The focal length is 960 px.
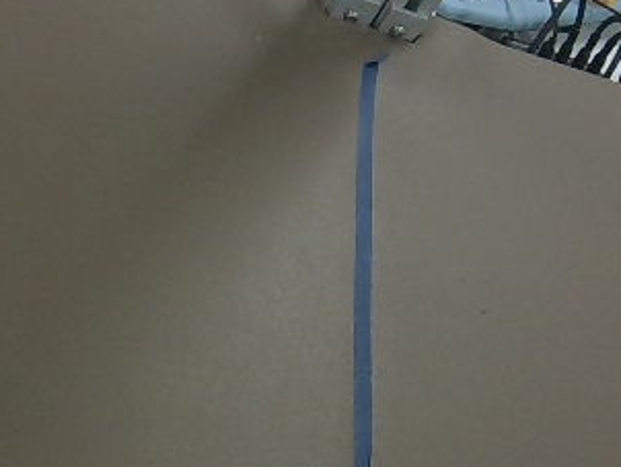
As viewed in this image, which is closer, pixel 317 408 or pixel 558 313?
pixel 317 408

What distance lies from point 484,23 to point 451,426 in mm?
408

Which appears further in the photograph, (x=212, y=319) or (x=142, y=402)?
(x=212, y=319)

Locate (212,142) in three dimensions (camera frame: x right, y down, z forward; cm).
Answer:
(-5.4, -5.0, 53.2)

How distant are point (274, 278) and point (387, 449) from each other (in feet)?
0.34

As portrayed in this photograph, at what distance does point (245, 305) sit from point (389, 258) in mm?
96

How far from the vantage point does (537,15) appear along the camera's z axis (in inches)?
32.13

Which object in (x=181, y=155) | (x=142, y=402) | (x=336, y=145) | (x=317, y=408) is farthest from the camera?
(x=336, y=145)

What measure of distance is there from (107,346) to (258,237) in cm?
10.7

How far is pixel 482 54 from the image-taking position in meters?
0.66

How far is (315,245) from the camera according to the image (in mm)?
525

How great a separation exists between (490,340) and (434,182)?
0.337ft

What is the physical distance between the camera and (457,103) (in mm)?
623

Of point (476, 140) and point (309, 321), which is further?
point (476, 140)

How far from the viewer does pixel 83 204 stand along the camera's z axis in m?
0.48

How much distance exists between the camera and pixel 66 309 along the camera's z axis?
0.45 meters

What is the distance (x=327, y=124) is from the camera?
0.57 m

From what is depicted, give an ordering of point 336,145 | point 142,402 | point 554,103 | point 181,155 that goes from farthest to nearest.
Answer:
point 554,103 > point 336,145 > point 181,155 > point 142,402

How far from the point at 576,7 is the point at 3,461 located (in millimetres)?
644

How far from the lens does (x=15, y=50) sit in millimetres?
511

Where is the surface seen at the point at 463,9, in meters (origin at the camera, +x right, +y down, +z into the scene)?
(0.122, -0.180, 0.792)

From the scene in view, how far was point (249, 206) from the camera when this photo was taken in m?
0.52

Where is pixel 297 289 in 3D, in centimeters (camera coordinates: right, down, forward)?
(-0.7, 2.9, 50.6)
